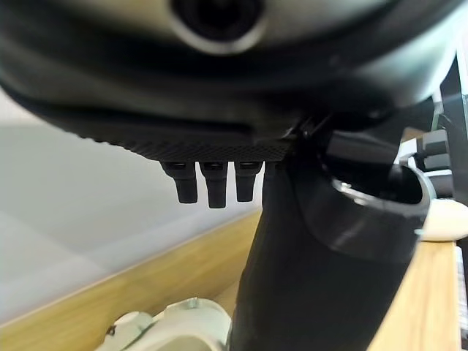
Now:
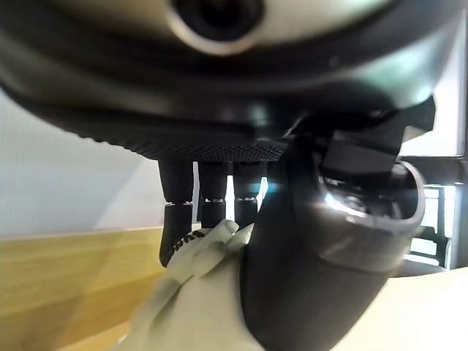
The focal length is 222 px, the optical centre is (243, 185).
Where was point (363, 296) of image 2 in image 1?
on the gripper
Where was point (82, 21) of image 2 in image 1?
on the gripper
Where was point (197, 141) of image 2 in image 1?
on the gripper
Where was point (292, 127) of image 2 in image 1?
on the gripper
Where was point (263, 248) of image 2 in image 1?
on the gripper
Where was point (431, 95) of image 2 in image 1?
on the gripper
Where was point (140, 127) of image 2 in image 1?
on the gripper
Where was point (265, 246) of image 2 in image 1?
on the gripper
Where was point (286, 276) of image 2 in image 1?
on the gripper
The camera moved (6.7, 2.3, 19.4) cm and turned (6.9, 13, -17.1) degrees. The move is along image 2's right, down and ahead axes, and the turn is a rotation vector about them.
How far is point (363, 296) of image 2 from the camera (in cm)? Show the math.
Match in image 1: it moves with the camera, so can't triangulate
Depth by eye ≈ 6.2 cm
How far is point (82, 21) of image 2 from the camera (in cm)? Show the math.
Match in image 1: it moves with the camera, so can't triangulate
Depth by eye ≈ 3.8 cm
